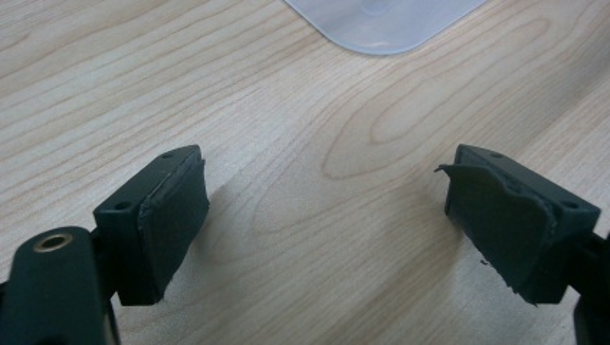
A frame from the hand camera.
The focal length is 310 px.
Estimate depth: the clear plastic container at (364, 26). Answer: Around 13.5 cm.
